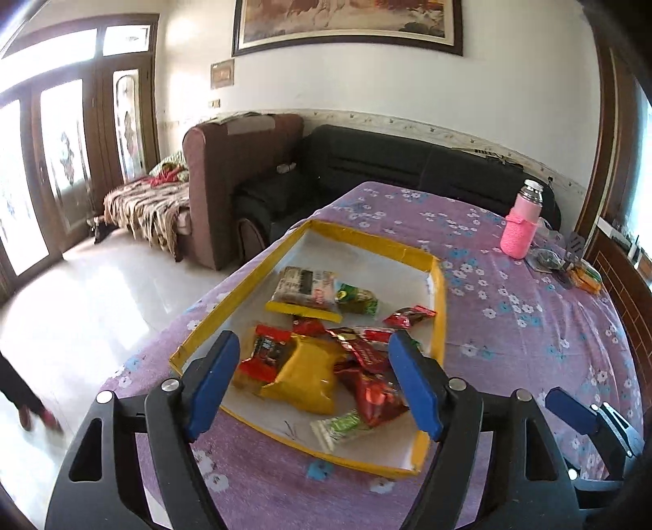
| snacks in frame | YES. |
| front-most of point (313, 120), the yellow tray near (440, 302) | The yellow tray near (440, 302). |
